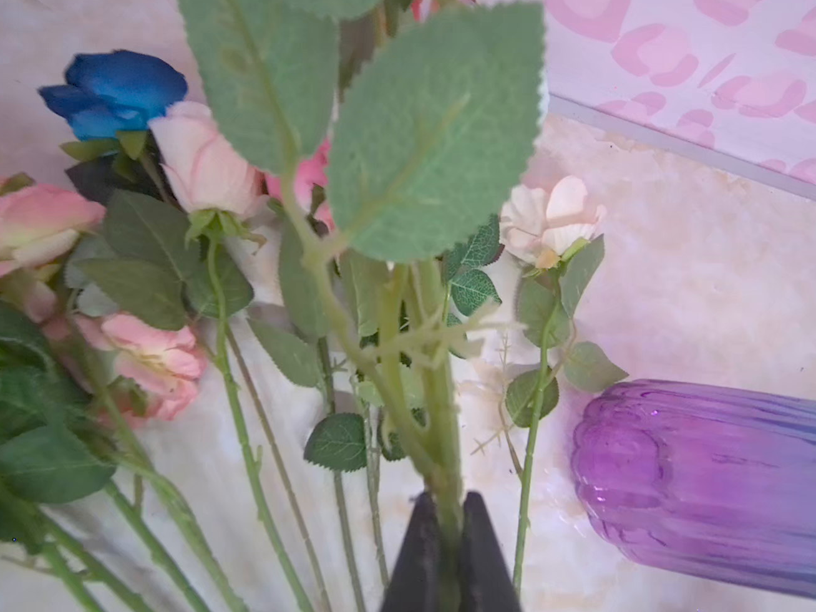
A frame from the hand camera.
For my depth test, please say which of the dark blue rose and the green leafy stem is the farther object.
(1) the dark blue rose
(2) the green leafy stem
(1)
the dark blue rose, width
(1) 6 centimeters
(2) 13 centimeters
(1)
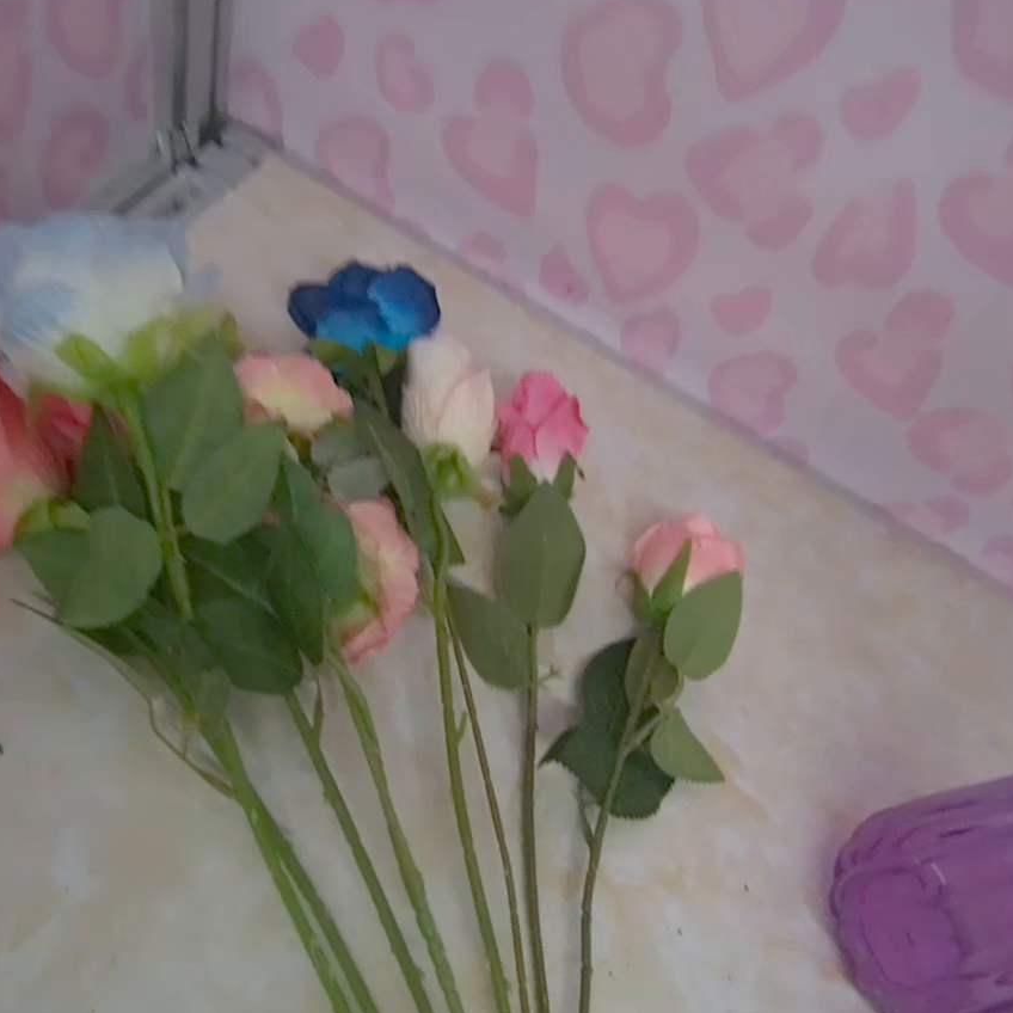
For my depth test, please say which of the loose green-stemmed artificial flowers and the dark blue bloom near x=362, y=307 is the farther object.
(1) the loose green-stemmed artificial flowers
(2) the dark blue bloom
(2)
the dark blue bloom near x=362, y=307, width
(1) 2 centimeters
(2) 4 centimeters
(2)
